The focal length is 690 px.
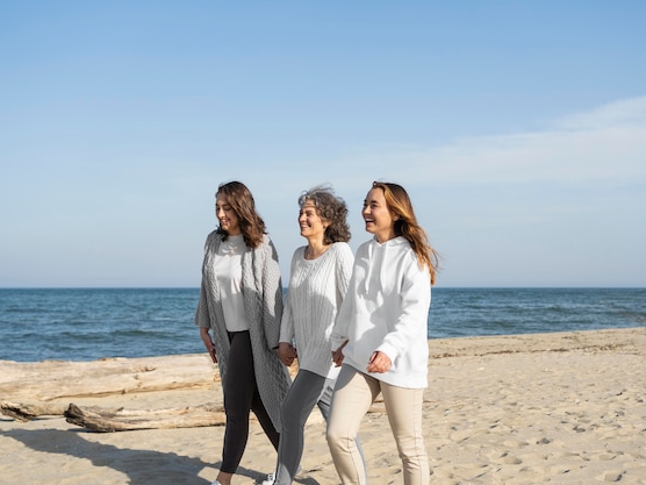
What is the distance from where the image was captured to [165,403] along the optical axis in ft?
29.9

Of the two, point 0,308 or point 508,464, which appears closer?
point 508,464

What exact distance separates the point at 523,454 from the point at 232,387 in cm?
241

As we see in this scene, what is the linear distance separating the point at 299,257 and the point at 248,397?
933 millimetres

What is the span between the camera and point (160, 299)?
67.5 metres

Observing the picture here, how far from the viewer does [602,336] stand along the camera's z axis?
2122 centimetres

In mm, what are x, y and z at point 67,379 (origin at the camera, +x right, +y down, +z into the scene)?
(-3311, 1781, 8938)

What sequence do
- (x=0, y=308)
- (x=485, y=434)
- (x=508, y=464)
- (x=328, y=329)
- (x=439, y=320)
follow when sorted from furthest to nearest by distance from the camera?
(x=0, y=308)
(x=439, y=320)
(x=485, y=434)
(x=508, y=464)
(x=328, y=329)

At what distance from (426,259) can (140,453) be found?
3.64 metres

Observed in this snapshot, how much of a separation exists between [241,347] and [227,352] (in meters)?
0.14

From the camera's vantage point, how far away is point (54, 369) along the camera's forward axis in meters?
9.05

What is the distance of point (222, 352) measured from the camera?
436 centimetres

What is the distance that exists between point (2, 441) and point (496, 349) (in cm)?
1353

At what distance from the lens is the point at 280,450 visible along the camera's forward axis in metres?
3.95

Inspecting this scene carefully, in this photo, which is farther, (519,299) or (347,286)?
(519,299)

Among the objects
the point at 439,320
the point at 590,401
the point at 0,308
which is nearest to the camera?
the point at 590,401

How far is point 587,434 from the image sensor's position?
5902 mm

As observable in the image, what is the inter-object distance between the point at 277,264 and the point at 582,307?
4791 cm

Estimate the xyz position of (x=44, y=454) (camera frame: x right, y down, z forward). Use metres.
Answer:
(-2.39, 1.82, 5.91)

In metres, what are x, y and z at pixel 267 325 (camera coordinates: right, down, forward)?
(-0.33, 0.50, 4.19)

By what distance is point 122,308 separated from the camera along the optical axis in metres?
47.6

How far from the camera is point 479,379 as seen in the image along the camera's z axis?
10.7 meters
